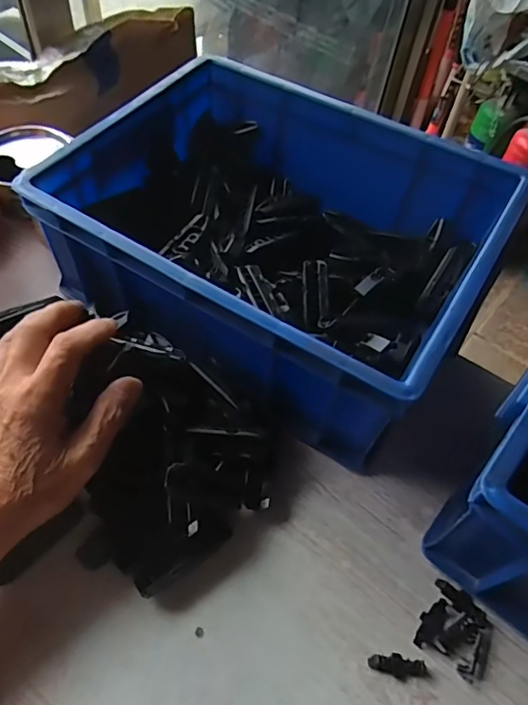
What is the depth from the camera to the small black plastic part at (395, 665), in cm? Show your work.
Opposite edges: (368, 657), (429, 676)
True size across the line of sight: about 4.1 cm
Size in pixels = sqrt((429 - 368)^2 + (676 - 657)^2) = 64 px
Focal length: about 520 px
Depth = focal length * true size / size in pixels = 520 * 4.1 / 64 = 33.3 cm
